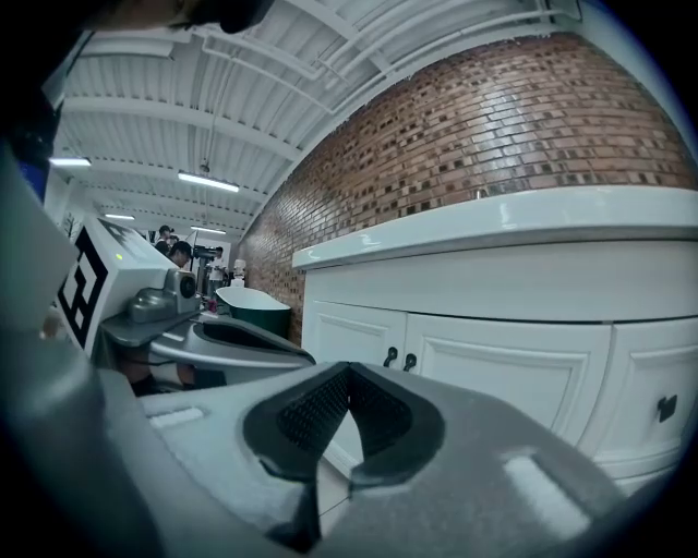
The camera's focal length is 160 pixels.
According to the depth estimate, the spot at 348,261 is 0.34 m from the camera.
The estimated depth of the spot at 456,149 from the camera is 0.59 m.
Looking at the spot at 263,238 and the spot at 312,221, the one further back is the spot at 263,238.
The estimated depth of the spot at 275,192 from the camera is 2.55 m.
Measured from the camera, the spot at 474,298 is 0.18 m away.
